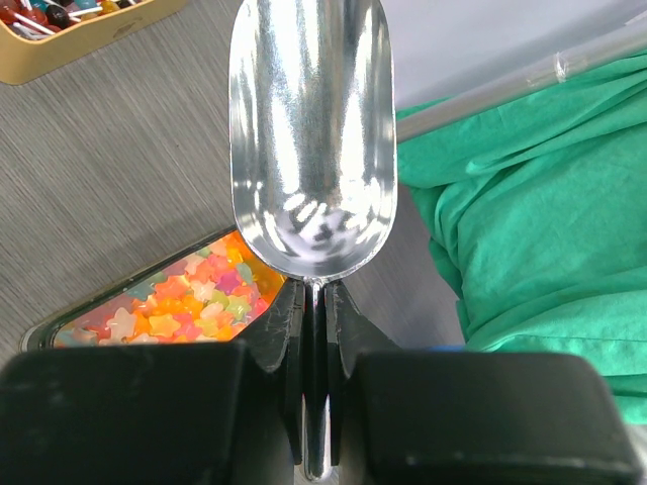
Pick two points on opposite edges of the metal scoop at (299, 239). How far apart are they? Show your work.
True size ≈ 4.9 cm
Edges: (246, 241), (385, 238)
Size in the image = √((385 − 246)² + (241 − 238)²) = 139 px
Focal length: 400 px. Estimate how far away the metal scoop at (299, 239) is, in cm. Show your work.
Depth = focal length × true size / size in the image = 400 × 4.9 / 139 = 14.1 cm
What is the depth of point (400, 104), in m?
0.59
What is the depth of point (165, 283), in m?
0.29
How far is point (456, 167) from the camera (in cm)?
42.5
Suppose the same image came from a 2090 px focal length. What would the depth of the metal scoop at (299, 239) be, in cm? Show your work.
Depth = focal length × true size / size in the image = 2090 × 4.9 / 139 = 73.7 cm
